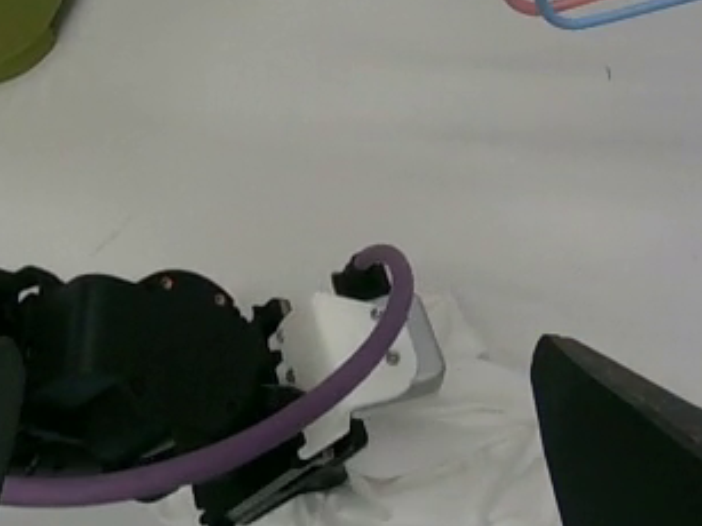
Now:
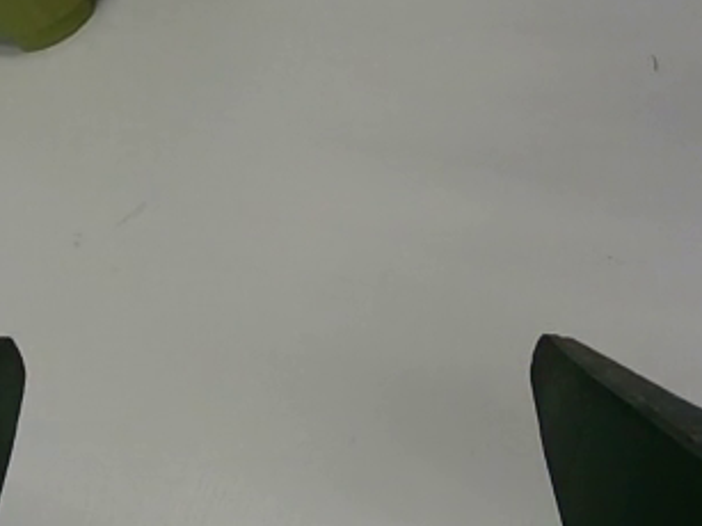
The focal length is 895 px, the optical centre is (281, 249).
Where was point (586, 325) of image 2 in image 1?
[553, 334]
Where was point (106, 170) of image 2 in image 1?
[76, 200]
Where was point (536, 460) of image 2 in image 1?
[510, 469]
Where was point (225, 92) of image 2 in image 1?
[190, 117]
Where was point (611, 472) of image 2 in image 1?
on the gripper
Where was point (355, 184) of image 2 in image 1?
[322, 203]
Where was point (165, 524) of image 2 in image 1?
out of view
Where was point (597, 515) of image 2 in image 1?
on the gripper
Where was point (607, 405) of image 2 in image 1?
on the gripper
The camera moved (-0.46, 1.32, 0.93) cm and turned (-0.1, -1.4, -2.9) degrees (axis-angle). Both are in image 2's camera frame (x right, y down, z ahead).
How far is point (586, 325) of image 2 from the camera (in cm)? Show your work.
Same point in image 1: (553, 334)
Lens distortion: small
With the camera's turn undone = (553, 334) rotated by (0.1, 1.4, 2.9) degrees = (572, 347)
Shift in y = 347 − 325 = 22 px
Pixels from centre = 347 − 249 = 98 px
Depth = (focal length × move down − pixels from centre × move ahead) / shift = (895 × 1.32 − 98 × 0.93) / 22 = (1181.4 − 91.14) / 22 = 1090.26 / 22 = 49.6 cm
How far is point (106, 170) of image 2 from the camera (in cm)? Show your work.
Same point in image 1: (76, 200)
Lens distortion: small
With the camera's turn undone = (76, 200) rotated by (0.1, 1.4, 2.9) degrees = (102, 189)
Shift in y = 189 − 170 = 19 px
Pixels from centre = 189 − 249 = -60 px
Depth = (focal length × move down − pixels from centre × move ahead) / shift = (895 × 1.32 − (-60) × 0.93) / 19 = (1181.4 − (-55.8)) / 19 = 1237.2 / 19 = 65.1 cm
